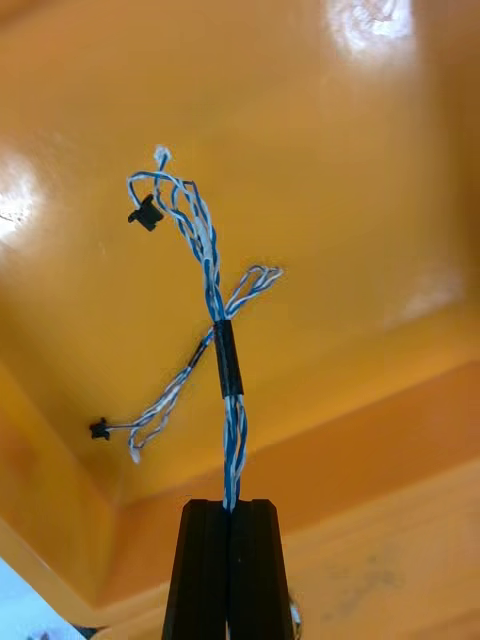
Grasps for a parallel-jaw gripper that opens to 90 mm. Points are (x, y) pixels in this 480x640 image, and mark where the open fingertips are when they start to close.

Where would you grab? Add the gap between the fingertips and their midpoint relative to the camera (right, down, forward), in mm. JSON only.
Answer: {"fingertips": [[164, 246], [222, 192]], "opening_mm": 40, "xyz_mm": [-19, -50, 200]}

